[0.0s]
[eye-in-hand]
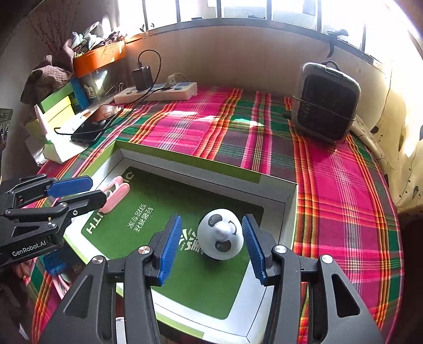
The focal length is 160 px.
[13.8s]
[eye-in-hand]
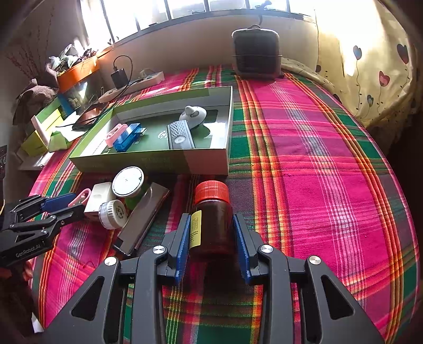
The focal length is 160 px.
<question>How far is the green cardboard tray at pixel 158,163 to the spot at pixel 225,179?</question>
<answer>about 7.0 cm</answer>
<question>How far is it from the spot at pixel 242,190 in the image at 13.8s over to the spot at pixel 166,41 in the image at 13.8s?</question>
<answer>about 61.7 cm</answer>
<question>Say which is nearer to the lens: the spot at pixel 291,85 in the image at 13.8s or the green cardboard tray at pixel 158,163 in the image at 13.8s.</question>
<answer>the green cardboard tray at pixel 158,163 in the image at 13.8s</answer>
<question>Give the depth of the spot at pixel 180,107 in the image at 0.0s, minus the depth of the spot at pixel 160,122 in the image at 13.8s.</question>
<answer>8.6 cm</answer>
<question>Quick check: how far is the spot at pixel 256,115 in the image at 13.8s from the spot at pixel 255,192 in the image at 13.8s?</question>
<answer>about 13.5 cm</answer>
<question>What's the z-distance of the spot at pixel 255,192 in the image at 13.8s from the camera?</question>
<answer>about 14.4 cm</answer>
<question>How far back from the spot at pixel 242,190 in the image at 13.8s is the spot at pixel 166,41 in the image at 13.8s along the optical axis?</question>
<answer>about 28.2 cm</answer>
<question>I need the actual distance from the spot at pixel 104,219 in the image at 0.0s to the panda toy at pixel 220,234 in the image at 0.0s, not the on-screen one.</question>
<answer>about 13.8 cm</answer>
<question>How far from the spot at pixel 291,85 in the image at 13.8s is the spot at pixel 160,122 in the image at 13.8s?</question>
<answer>about 30.3 cm</answer>
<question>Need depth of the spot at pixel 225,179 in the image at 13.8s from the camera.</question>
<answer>about 15.8 cm</answer>
